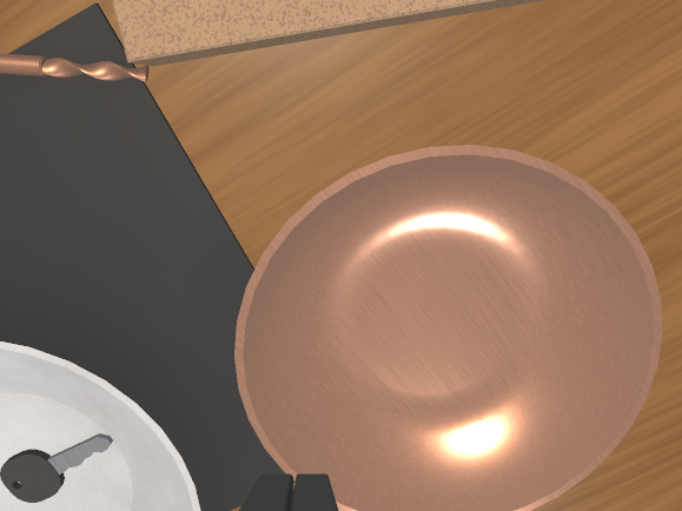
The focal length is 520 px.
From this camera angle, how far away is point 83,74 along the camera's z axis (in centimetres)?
18.3

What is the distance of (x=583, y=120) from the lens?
0.192 m

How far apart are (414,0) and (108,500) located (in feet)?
0.770

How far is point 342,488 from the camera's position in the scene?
0.205 meters

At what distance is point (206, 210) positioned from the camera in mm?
198

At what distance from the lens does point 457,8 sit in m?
0.162

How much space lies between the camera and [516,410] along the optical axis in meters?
0.216

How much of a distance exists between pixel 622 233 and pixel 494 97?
0.212ft

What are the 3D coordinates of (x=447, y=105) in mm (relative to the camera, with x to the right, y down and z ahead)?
(38, -54, 190)

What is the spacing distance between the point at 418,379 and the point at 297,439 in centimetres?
5.5

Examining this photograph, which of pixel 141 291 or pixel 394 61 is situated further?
pixel 141 291

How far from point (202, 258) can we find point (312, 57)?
0.281 ft

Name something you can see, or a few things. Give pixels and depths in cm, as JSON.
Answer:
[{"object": "bowl", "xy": [449, 337], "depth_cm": 21.1}, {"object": "key", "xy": [46, 469], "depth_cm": 22.2}, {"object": "plate", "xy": [58, 420], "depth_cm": 22.0}]

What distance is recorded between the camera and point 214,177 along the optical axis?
196 millimetres

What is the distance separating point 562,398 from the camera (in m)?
0.208

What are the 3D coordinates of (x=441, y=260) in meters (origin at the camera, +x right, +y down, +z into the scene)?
(0.038, 0.002, 0.201)
